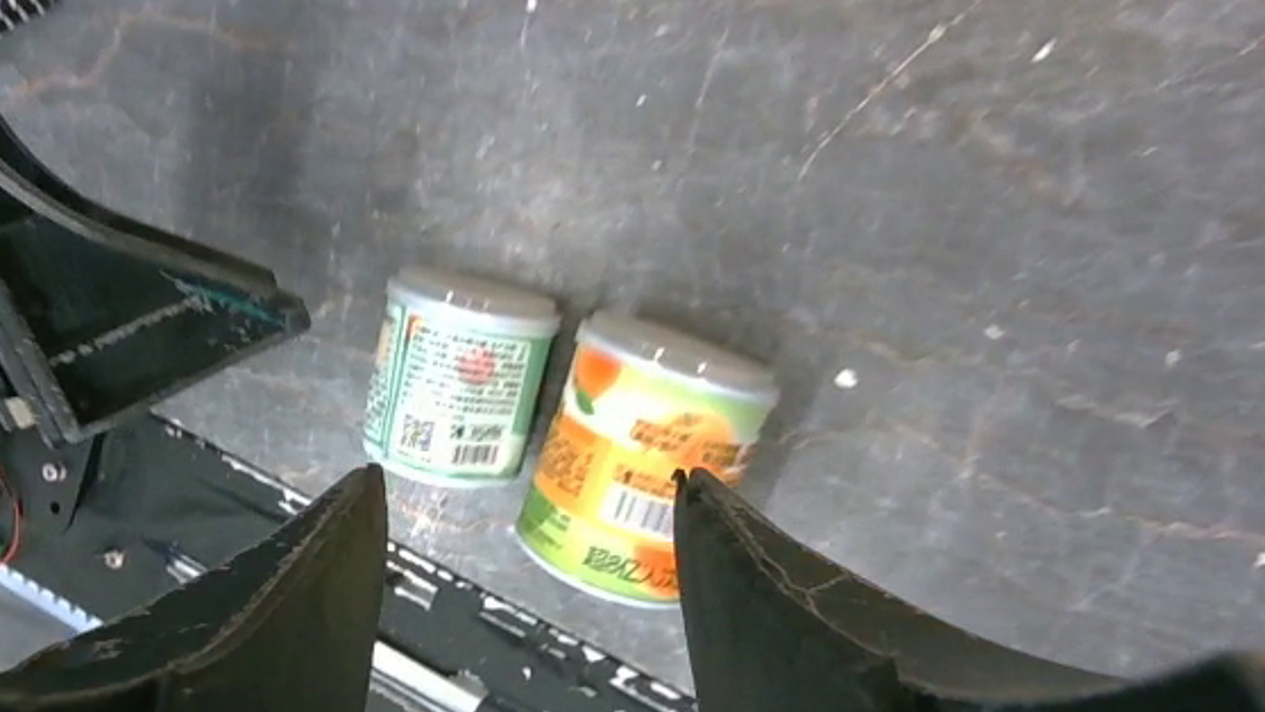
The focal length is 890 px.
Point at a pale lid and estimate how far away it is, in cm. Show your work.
Position in the image: (654, 345)
Endpoints: (584, 323), (775, 387)
Size in pixels = √((775 - 584)² + (387 - 323)²) = 201 px
Physical size ≈ 7.0 cm
Depth = focal length × physical size / size in pixels = 890 × 7.0 / 201 = 31.0 cm
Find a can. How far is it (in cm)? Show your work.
Position in the image: (465, 341)
Endpoints: (375, 365), (535, 397)
Size in pixels = √((535 - 375)² + (397 - 365)²) = 163 px
Physical size ≈ 6.2 cm
Depth = focal length × physical size / size in pixels = 890 × 6.2 / 163 = 33.9 cm
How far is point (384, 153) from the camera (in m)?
0.38
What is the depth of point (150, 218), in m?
0.42
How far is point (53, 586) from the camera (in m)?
0.46
